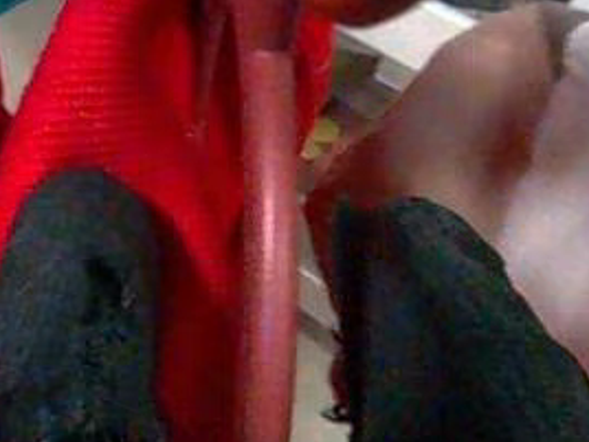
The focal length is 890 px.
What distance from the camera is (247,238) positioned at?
0.299 ft

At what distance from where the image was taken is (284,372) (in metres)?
0.088

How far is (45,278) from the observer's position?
71 mm

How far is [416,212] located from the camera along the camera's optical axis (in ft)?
0.298

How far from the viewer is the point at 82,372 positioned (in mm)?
64

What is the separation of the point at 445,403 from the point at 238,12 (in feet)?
0.148

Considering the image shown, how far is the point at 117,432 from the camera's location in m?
0.063

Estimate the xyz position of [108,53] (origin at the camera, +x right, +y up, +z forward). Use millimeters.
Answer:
(-21, 19, 96)

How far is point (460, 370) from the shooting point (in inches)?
2.87

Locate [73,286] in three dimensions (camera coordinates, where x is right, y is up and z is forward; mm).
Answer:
(-18, -5, 71)

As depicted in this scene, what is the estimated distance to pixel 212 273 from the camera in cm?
9.8

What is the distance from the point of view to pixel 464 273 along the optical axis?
0.081 meters

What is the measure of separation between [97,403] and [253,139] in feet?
0.123

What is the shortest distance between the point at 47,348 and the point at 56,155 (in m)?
0.033

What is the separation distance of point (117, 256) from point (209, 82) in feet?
0.105

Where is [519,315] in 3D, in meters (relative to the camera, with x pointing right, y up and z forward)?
(0.018, -0.008, 0.077)

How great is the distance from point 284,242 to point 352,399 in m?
0.016
